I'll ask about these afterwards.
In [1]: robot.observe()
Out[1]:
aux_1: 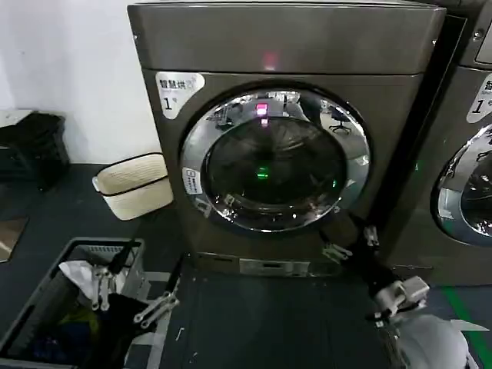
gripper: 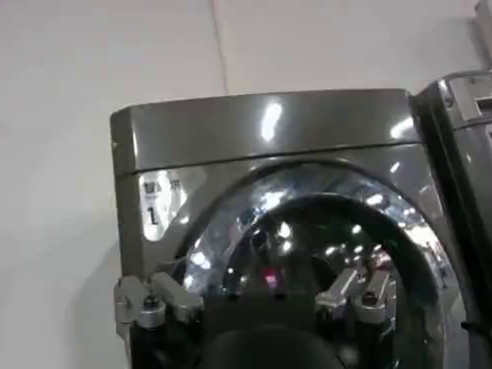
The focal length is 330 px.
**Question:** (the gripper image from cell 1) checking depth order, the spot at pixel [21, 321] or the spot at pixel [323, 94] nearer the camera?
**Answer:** The spot at pixel [323, 94].

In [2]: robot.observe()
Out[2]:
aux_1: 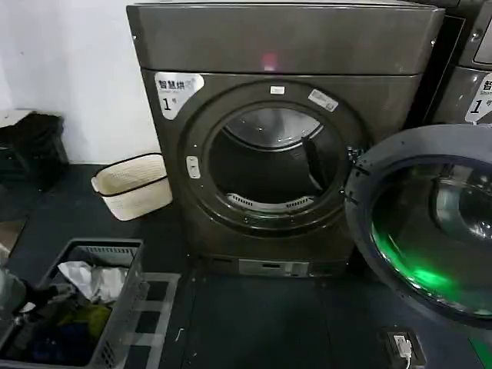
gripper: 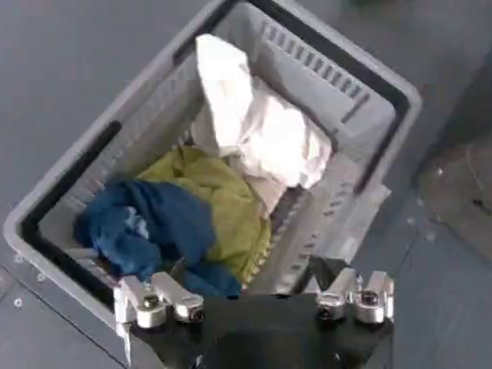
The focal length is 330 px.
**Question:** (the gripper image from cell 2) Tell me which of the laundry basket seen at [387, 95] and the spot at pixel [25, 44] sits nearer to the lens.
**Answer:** The laundry basket seen at [387, 95].

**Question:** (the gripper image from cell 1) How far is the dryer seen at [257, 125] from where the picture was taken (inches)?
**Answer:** Approx. 25.9 in.

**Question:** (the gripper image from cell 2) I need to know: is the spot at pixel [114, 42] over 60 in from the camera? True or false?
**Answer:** False.

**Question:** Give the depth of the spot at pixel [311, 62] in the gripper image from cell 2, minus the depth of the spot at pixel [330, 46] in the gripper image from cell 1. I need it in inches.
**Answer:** -44.4 in.

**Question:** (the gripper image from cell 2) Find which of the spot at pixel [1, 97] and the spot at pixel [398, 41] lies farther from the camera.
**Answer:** The spot at pixel [398, 41].

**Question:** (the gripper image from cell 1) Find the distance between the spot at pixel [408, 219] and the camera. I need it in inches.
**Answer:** Approx. 26.0 in.

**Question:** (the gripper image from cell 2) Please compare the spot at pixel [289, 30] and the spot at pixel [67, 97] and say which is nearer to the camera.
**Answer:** The spot at pixel [289, 30].

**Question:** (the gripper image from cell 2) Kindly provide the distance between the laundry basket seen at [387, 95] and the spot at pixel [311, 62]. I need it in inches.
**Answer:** Approx. 5.3 in.

